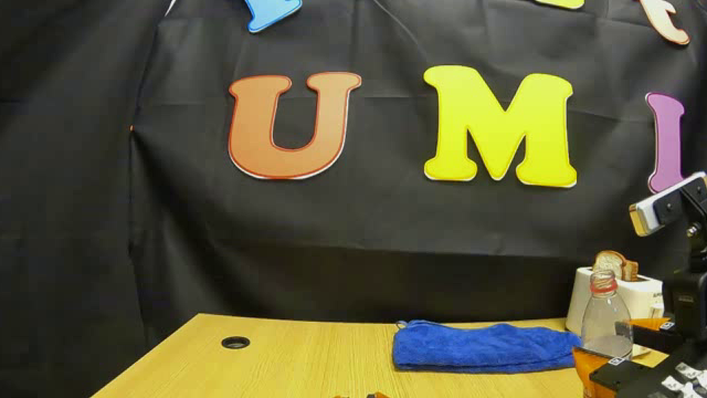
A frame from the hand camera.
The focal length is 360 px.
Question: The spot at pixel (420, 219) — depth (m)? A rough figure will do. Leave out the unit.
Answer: 0.70

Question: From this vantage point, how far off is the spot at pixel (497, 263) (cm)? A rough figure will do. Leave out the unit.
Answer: 67

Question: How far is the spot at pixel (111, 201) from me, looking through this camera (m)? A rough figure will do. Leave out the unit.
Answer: 0.66

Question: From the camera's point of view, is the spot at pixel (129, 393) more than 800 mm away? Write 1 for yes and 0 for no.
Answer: 0

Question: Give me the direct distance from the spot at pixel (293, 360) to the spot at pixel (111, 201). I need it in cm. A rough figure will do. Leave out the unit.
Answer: 56

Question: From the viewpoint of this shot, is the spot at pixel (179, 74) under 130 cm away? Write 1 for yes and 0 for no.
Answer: 1

